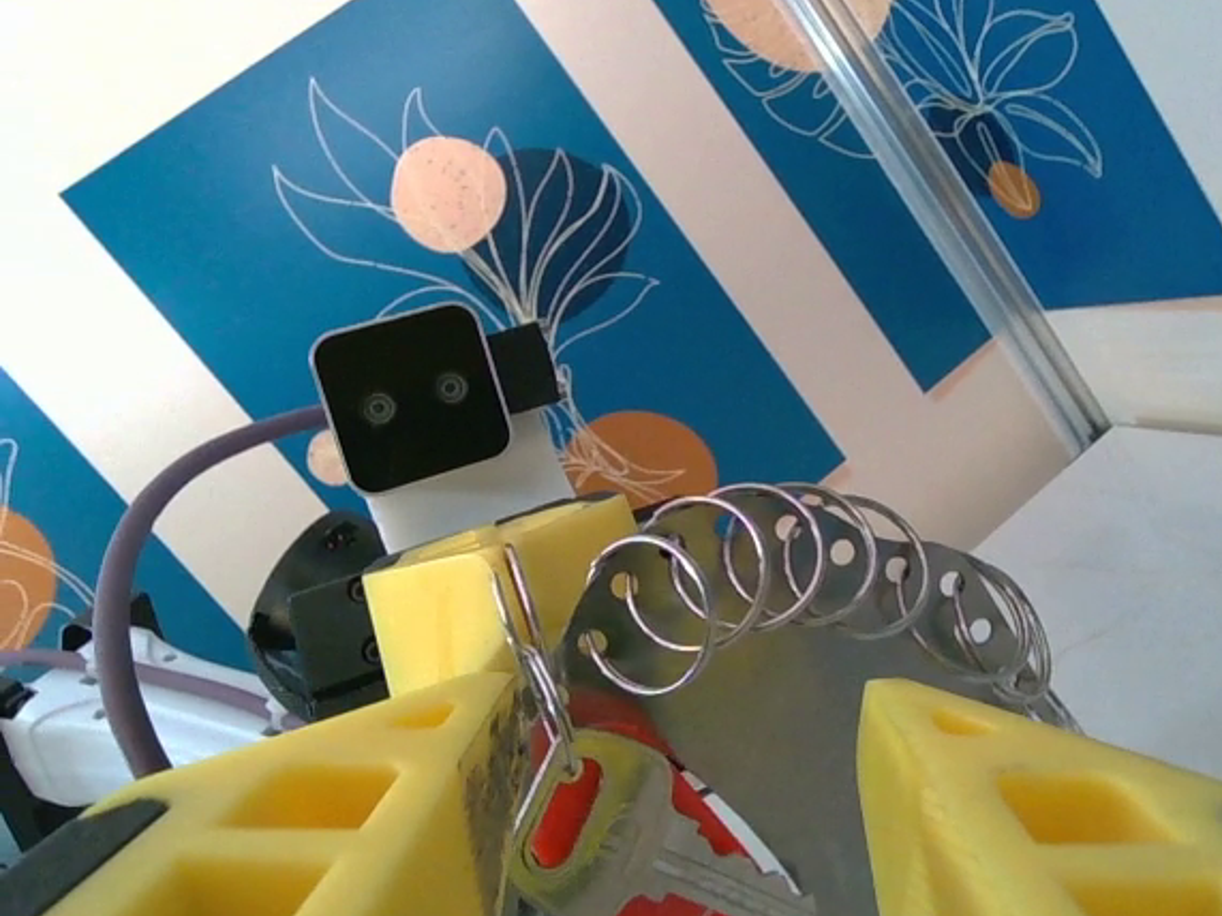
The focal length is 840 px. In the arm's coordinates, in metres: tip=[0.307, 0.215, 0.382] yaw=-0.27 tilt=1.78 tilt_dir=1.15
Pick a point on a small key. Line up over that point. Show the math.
Small key: pixel (634, 850)
Where the gripper would land: below the image
Gap right in the image ≈ -0.026 m
Gap up in the image ≈ 0.021 m
Image right, in the arm's axes = (cos(yaw), sin(yaw)) = (cos(-0.27), sin(-0.27)) = (0.964, -0.267)
Image up, in the arm's axes = (-sin(yaw), cos(yaw)) = (0.267, 0.964)
Move = gap right × image right + gap up × image up = -0.026 × (0.964, -0.267) + 0.021 × (0.267, 0.964) = (-0.019, 0.027) m
Target = tip + move = (0.307, 0.215) + (-0.019, 0.027) = (0.288, 0.242) m
Length of the move = √((-0.019)² + 0.027²) = 0.033 m
Lined up already (within 0.02 m)? 0.033 ≥ 0.02, so no
